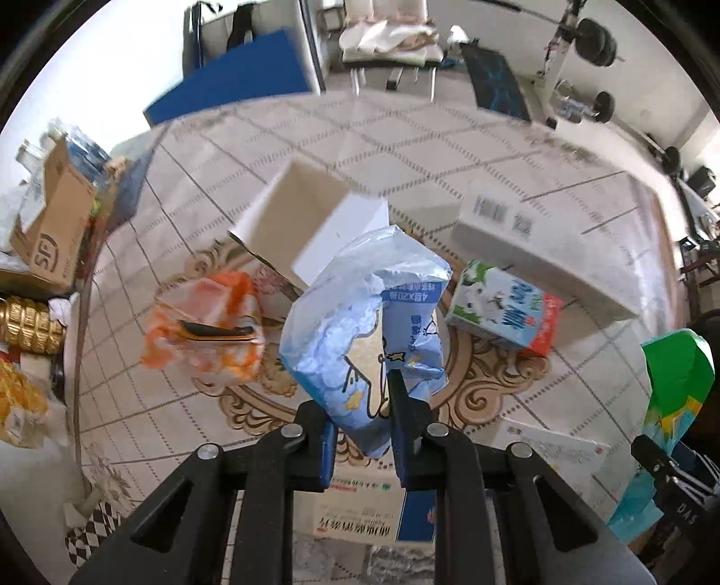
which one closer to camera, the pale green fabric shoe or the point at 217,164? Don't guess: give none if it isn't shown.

none

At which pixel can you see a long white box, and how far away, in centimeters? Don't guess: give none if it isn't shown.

540,244, 21.3 centimetres

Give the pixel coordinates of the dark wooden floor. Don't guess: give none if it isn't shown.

none

